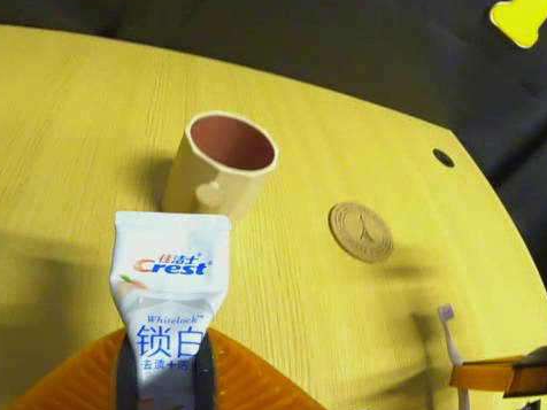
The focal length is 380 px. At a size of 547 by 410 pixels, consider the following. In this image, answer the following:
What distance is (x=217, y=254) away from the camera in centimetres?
14.1

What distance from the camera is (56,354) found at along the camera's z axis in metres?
0.205

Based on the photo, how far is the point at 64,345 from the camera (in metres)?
0.213

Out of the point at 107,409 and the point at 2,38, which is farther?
the point at 2,38

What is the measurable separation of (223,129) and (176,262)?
0.204 metres

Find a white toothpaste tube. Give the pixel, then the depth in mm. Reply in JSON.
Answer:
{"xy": [168, 280], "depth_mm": 131}

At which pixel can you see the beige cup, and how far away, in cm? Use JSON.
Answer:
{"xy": [221, 168], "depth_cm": 25.5}

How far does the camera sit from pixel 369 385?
30.1cm

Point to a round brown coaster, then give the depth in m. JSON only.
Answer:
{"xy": [362, 232], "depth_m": 0.431}

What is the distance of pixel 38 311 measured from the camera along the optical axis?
21.8cm

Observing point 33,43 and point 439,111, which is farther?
point 439,111

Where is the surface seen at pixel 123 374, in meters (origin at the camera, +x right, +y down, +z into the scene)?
(-0.044, 0.065, 0.101)

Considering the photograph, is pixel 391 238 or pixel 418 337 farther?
pixel 391 238

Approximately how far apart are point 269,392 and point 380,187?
1.468 feet

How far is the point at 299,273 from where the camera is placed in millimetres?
354

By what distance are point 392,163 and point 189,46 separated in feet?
1.270

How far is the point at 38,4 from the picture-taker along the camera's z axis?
0.389 metres

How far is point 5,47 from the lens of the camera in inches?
15.38

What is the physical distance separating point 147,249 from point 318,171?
14.43 inches

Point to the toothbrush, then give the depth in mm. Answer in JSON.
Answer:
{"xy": [452, 360], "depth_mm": 348}

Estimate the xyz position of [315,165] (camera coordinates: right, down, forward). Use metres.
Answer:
(0.056, -0.057, 0.482)
